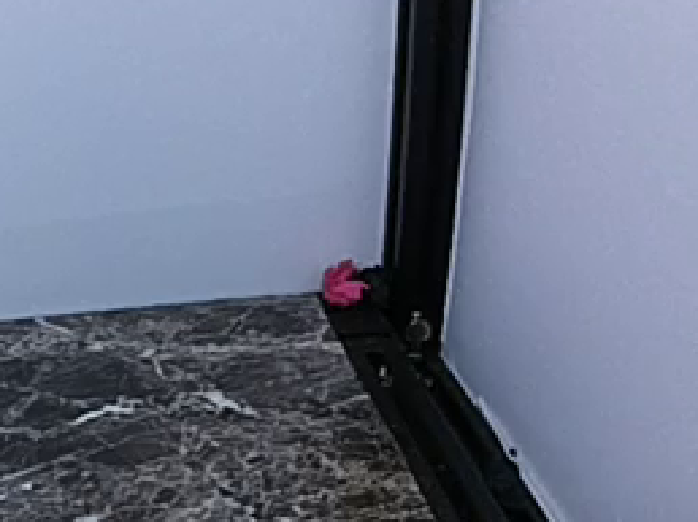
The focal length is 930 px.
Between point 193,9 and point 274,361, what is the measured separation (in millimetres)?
174

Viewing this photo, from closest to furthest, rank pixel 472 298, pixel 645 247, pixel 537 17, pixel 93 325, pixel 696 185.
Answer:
pixel 696 185 < pixel 645 247 < pixel 537 17 < pixel 93 325 < pixel 472 298

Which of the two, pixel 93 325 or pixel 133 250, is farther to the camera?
pixel 133 250

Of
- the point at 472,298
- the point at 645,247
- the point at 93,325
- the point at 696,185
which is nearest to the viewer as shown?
the point at 696,185

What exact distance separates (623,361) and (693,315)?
50mm

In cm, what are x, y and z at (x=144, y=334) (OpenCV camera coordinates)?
(-9.8, 3.4, 43.5)

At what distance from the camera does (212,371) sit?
16.00 inches

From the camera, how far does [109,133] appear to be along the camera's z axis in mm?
448

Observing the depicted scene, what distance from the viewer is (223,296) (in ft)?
1.656

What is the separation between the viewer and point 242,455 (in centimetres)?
35.2

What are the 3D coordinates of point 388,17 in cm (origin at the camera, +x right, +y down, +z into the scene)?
(2.2, -12.6, 47.0)

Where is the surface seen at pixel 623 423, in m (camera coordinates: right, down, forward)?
(0.106, 0.059, 0.341)

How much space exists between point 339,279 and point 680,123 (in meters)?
0.247

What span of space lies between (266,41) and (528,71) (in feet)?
0.440

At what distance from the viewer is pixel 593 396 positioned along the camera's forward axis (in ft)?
1.190

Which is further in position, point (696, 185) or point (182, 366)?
point (182, 366)

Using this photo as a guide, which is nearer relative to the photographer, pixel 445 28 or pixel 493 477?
pixel 493 477

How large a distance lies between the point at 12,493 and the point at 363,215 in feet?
0.849

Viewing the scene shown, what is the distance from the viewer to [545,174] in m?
0.391

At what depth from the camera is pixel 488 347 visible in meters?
0.461

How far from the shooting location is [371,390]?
0.405m

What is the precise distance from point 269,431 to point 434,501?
0.243ft

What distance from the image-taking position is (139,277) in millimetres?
484
